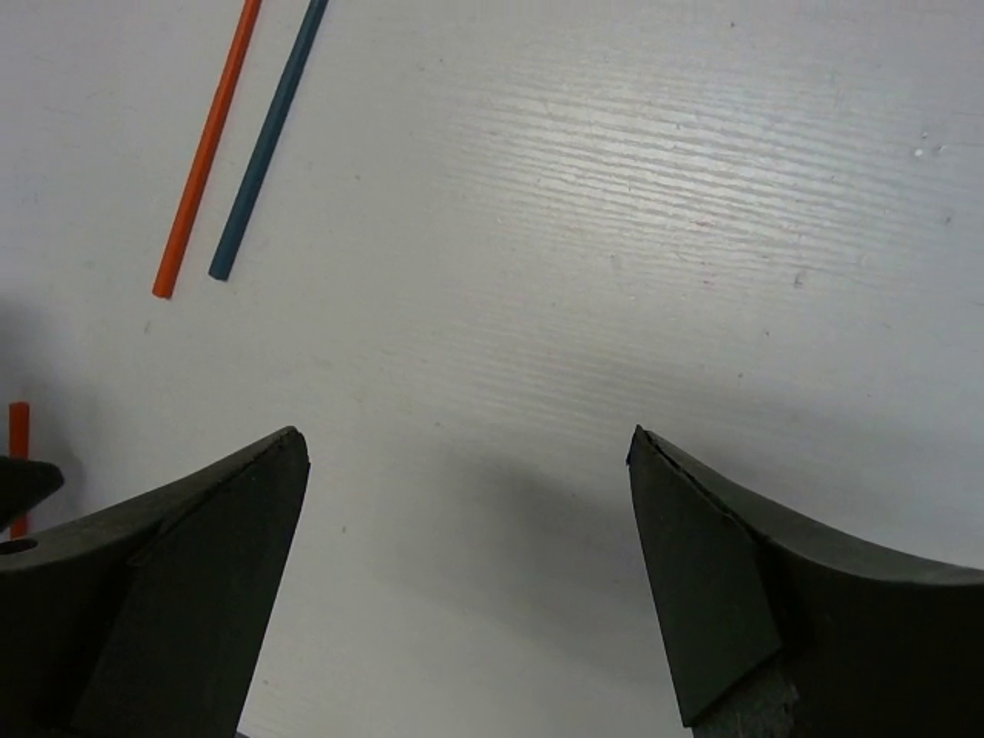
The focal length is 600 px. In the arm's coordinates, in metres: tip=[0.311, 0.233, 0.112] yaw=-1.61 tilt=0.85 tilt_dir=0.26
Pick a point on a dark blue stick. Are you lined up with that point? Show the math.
Dark blue stick: at (269, 139)
Where the gripper would land, going straight down: (555, 398)
Error right in the image ≈ -0.129 m
Error up in the image ≈ 0.110 m
Image right, in the arm's axes = (cos(yaw), sin(yaw)) = (cos(-1.61), sin(-1.61)) = (-0.039, -0.999)
Image up, in the arm's axes = (-sin(yaw), cos(yaw)) = (0.999, -0.039)
Move = error right * image right + error up * image up = -0.129 * (-0.039, -0.999) + 0.110 * (0.999, -0.039) = (0.115, 0.125) m
Goal = tip + move = (0.311, 0.233) + (0.115, 0.125) = (0.426, 0.358) m
Length of the move = sqrt(0.115^2 + 0.125^2) = 0.170 m
Lined up (within 0.02 m)? 0.170 >= 0.02, so no
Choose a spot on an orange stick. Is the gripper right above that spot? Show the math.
Orange stick: at (208, 146)
Where the gripper would land, going straight down: (555, 398)
Error right in the image ≈ -0.163 m
Error up in the image ≈ 0.110 m
Image right, in the arm's axes = (cos(yaw), sin(yaw)) = (cos(-1.61), sin(-1.61)) = (-0.039, -0.999)
Image up, in the arm's axes = (-sin(yaw), cos(yaw)) = (0.999, -0.039)
Move = error right * image right + error up * image up = -0.163 * (-0.039, -0.999) + 0.110 * (0.999, -0.039) = (0.116, 0.159) m
Goal = tip + move = (0.311, 0.233) + (0.116, 0.159) = (0.427, 0.392) m
Length of the move = sqrt(0.116^2 + 0.159^2) = 0.197 m
Lined up (within 0.02 m)? 0.197 >= 0.02, so no
